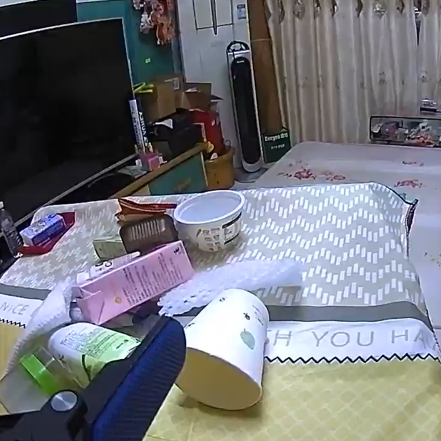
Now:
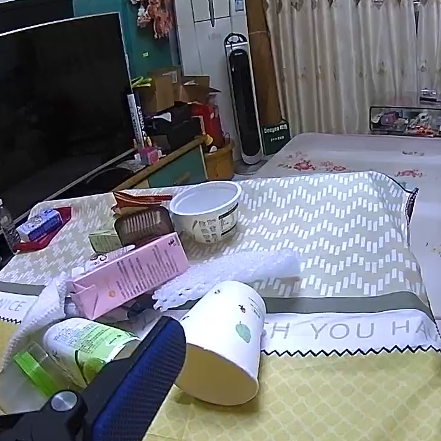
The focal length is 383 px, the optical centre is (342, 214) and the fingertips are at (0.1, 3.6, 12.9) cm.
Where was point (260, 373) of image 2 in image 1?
[263, 378]
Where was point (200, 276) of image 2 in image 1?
[204, 283]
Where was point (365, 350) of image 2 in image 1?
[365, 357]
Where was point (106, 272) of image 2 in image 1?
[112, 279]
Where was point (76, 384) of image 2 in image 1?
[79, 385]
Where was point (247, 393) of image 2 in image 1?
[251, 398]
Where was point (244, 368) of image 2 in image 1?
[248, 374]
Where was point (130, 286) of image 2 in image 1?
[135, 292]
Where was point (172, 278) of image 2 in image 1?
[177, 285]
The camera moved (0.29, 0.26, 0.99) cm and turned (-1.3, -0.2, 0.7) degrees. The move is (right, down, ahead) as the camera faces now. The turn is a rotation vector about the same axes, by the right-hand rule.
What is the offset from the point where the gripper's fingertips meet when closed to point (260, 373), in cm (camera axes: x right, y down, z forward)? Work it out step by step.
In image 1: (263, 378)
Lens distortion: too large to triangulate
Estimated depth ~ 27.7 cm
Right of the camera ~ -6.5 cm
Down from the camera ~ 12.4 cm
Offset = (right, down, depth) - fingertips = (-6.5, 12.4, 27.7) - (0.1, 3.6, 12.9) = (-6.6, 8.8, 14.8) cm
Between the fingers? no
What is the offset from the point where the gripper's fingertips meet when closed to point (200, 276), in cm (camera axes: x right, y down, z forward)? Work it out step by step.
In image 1: (204, 283)
Lens distortion: too large to triangulate
Estimated depth ~ 34.5 cm
Right of the camera ~ -13.6 cm
Down from the camera ~ 5.9 cm
Offset = (right, down, depth) - fingertips = (-13.6, 5.9, 34.5) - (0.1, 3.6, 12.9) = (-13.7, 2.3, 21.6) cm
Between the fingers? no
